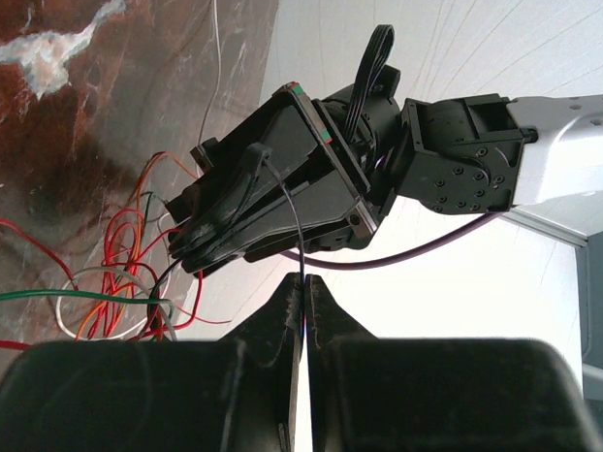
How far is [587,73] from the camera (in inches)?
21.34

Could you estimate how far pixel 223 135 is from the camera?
1.669ft

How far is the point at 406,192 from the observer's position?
0.820 ft

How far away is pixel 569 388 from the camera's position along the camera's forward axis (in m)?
0.03

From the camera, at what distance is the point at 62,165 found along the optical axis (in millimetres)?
155

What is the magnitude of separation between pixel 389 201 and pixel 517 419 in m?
0.24

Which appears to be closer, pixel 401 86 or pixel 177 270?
pixel 177 270

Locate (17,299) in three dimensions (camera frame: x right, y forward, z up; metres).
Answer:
(-0.119, 0.158, -0.031)

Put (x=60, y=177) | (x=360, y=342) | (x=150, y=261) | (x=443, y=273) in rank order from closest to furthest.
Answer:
(x=360, y=342), (x=60, y=177), (x=150, y=261), (x=443, y=273)

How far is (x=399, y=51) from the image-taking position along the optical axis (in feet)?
1.97

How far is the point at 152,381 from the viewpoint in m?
0.03

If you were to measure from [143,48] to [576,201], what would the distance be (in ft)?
2.77

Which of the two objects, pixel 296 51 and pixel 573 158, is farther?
pixel 296 51

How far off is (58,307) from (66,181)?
0.248 feet

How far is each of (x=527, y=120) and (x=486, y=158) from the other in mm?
36

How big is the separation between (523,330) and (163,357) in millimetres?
836

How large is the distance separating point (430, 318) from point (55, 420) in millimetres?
734

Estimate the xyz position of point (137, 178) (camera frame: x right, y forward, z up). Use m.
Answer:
(-0.104, 0.243, 0.030)

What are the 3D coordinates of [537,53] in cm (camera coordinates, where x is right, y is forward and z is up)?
(33.9, 53.9, 24.7)

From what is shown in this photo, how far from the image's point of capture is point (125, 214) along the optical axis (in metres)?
0.24

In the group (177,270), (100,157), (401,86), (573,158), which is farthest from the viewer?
(401,86)

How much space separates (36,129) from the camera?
0.13 metres

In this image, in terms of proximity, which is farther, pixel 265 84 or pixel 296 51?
pixel 265 84
